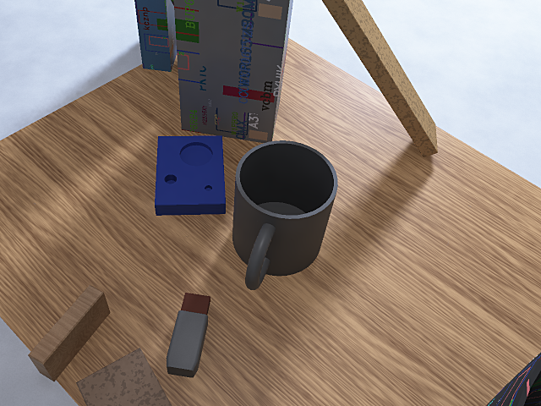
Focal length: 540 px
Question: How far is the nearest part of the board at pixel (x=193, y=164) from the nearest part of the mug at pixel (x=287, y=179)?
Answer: ~1.2 cm

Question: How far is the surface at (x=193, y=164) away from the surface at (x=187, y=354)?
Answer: ~18.0 cm

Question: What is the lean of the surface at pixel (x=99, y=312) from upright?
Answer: ~0 deg

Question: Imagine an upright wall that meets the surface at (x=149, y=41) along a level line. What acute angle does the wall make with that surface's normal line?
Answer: ~90 deg

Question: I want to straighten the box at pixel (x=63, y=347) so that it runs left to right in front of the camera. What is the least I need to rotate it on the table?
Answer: ~62 deg

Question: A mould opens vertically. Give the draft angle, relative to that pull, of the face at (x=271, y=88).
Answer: ~0 deg

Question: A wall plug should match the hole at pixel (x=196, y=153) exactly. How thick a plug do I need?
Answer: ~3.0 cm

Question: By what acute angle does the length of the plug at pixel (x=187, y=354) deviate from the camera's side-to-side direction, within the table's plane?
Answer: ~83 deg

